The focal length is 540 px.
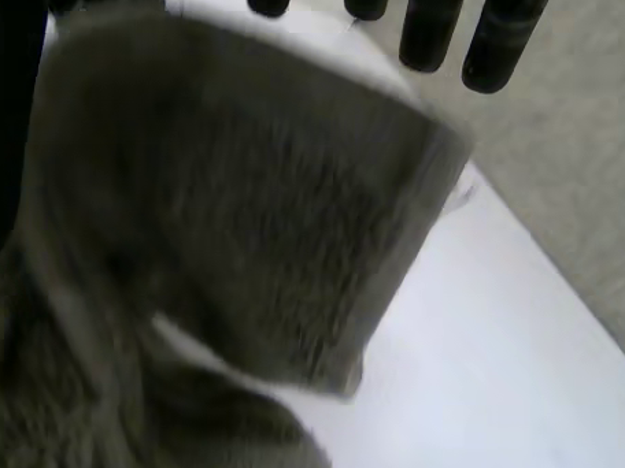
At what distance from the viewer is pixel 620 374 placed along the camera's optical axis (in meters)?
0.580

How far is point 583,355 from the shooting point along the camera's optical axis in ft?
1.851

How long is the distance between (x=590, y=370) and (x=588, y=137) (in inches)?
10.60

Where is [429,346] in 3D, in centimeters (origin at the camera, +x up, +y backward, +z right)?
(-8.6, -42.8, 8.8)

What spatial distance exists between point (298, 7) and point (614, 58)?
42.2 centimetres

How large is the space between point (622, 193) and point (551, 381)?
0.253m

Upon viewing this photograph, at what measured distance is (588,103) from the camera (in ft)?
2.138

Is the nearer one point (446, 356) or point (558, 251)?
point (446, 356)

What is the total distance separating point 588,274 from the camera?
2.126ft

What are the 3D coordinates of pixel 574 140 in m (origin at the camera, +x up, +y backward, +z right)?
(0.112, -0.662, 0.310)

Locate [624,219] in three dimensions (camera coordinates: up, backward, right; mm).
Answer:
(17, -623, 341)

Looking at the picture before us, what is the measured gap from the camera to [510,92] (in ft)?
2.364

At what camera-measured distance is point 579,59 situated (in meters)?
0.660

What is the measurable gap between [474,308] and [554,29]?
39.7 centimetres

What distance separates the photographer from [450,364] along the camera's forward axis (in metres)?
0.429

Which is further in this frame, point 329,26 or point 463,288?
point 329,26

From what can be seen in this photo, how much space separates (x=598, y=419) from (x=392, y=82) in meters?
0.504

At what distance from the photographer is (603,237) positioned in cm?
63.7

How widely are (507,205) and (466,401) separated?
36.9 cm

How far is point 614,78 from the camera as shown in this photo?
2.074 ft
